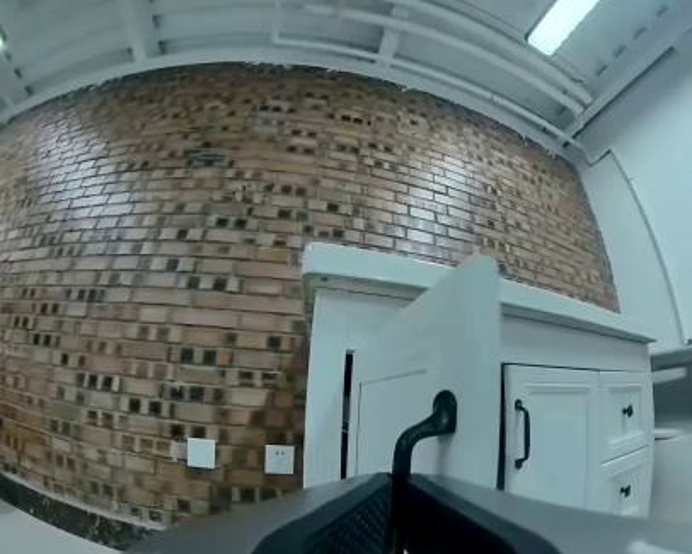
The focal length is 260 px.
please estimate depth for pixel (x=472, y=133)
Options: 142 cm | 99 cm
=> 142 cm
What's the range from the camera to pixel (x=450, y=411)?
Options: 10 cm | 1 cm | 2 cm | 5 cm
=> 10 cm
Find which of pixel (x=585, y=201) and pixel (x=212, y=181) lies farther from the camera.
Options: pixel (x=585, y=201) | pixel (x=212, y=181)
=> pixel (x=585, y=201)
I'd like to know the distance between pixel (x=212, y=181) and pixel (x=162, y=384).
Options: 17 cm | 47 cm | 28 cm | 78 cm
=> 78 cm
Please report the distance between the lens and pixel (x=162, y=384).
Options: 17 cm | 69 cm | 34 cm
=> 69 cm
